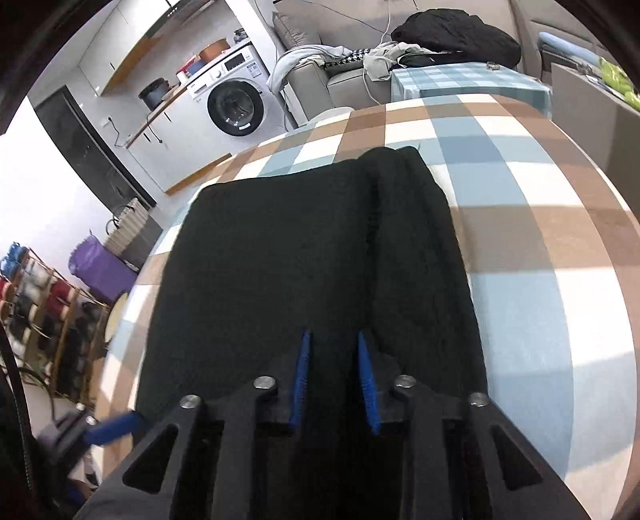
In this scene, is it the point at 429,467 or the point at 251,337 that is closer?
the point at 429,467

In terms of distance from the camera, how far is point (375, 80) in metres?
1.067

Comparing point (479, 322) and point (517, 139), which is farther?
point (517, 139)

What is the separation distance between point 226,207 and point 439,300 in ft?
0.760

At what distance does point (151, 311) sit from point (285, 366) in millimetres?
286

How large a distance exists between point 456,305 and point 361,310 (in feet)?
0.191

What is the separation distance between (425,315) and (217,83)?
2.089 m

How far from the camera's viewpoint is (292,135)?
1.332 ft

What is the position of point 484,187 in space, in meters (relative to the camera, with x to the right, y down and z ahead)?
(0.133, -0.077, 0.168)

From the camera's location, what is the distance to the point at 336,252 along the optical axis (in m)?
0.170

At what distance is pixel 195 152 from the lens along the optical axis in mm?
1877

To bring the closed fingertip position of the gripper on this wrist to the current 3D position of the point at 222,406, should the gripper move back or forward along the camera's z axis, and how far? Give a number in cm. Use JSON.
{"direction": "back", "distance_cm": 6.0}

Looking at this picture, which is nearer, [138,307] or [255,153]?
[138,307]

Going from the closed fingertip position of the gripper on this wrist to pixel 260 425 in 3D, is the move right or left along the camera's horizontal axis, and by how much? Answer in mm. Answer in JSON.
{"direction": "left", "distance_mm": 22}

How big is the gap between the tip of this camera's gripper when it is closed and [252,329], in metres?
0.070

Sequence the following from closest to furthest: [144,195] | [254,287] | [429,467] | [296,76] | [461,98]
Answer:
[429,467]
[254,287]
[461,98]
[296,76]
[144,195]

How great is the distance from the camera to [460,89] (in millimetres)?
576

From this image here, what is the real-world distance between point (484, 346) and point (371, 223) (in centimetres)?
11.8

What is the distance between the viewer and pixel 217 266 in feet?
0.680

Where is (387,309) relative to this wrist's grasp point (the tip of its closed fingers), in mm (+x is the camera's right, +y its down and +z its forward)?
(34, -17, 14)

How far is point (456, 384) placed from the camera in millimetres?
103

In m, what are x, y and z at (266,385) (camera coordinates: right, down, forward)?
(-0.023, 0.039, 0.080)

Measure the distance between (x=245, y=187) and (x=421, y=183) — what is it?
190 mm

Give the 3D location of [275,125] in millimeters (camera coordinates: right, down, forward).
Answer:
(-416, -1172, 1599)

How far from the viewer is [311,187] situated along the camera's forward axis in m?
0.217

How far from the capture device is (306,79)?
1.126 meters

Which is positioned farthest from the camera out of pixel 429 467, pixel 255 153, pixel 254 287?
pixel 255 153
